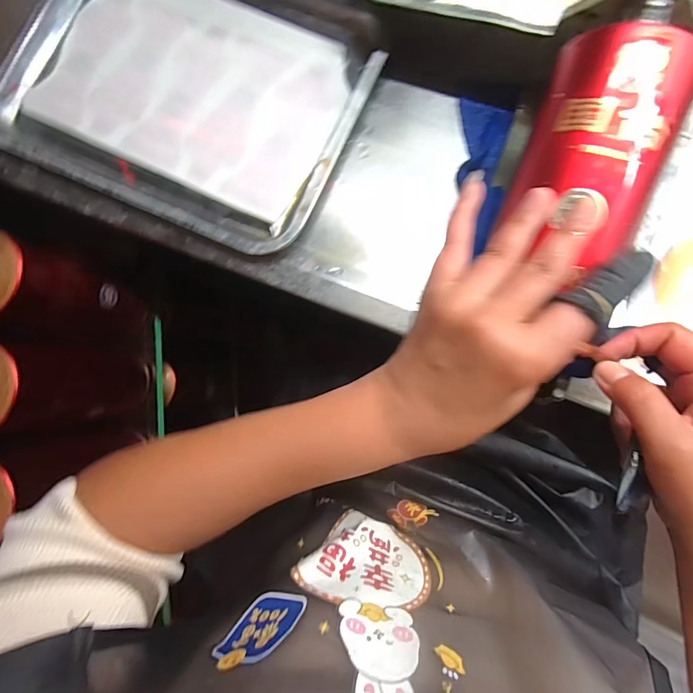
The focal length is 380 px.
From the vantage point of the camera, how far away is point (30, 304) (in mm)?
345

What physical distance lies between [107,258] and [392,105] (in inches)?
13.48

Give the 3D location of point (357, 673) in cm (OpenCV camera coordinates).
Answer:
(0.6, 14.0, 17.1)

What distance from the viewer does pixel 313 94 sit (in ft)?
1.173

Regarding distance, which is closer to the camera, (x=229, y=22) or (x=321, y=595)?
(x=321, y=595)

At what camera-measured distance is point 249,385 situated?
68.8 centimetres

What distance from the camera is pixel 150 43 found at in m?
0.378

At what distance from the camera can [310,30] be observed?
0.358 m

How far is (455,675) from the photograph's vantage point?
181 millimetres

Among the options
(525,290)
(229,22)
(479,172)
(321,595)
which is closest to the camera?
(525,290)

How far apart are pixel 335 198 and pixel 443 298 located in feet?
0.631

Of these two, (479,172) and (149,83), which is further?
(149,83)

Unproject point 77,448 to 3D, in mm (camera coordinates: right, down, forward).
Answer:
(-277, 104, 417)

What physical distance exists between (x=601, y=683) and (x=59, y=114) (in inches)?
23.09

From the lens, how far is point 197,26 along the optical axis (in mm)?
370

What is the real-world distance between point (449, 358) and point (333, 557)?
0.466 feet

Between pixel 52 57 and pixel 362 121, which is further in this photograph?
pixel 52 57

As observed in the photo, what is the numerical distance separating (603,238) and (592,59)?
104 millimetres

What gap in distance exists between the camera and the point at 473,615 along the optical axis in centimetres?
21.0

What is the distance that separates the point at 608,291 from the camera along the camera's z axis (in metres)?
0.176

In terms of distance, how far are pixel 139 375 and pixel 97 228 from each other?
175mm

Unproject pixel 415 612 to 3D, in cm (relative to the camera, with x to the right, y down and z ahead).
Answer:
(3.8, 14.0, 20.8)

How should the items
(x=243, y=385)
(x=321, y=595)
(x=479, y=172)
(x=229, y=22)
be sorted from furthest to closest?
(x=243, y=385) > (x=229, y=22) > (x=479, y=172) > (x=321, y=595)
